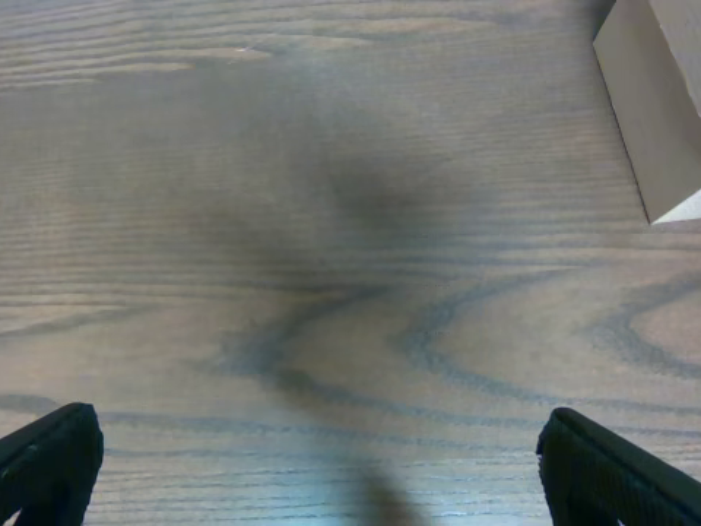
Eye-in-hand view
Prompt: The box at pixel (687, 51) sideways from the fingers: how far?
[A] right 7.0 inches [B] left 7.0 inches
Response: [A] right 7.0 inches

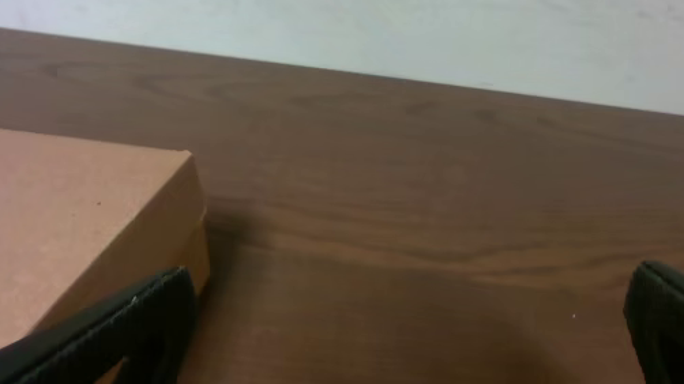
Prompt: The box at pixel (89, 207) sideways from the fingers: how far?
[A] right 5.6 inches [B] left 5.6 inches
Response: [B] left 5.6 inches

